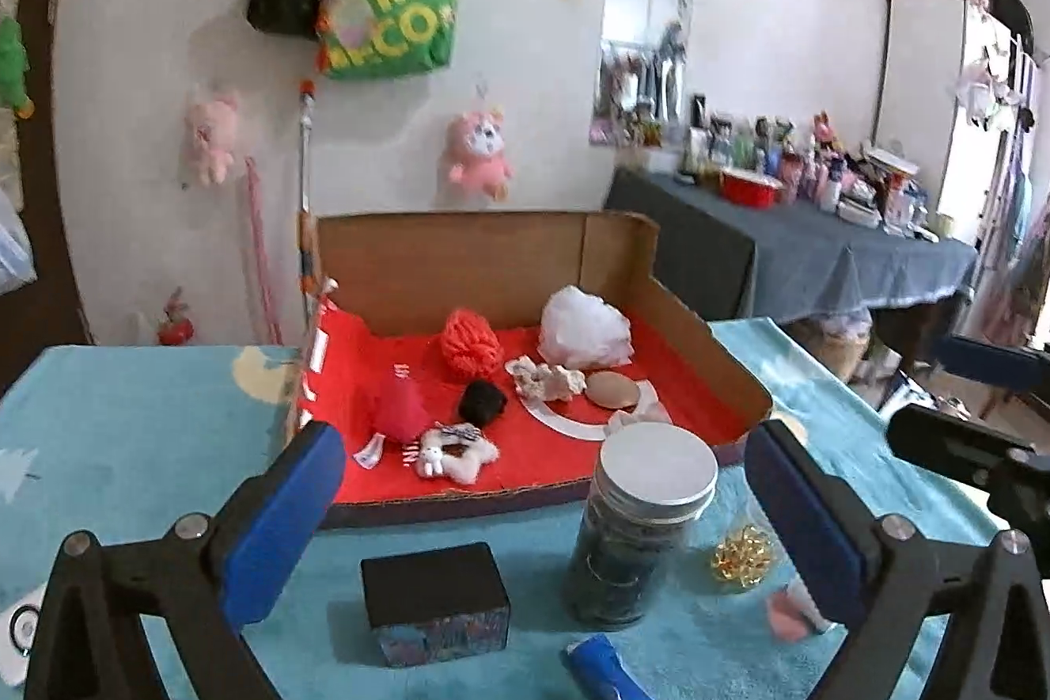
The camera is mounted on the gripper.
To slide the white star plush away from the silver lid, which way do I push it, left or right, from the camera's view?
Options: right | left
left
Does a push to the left in the image carry the white star plush away from or toward the blue roll?
Options: toward | away from
away from
Would a depth camera at this viewpoint give the red yarn ball a lesser depth reading than the blue roll?
Options: yes | no
no
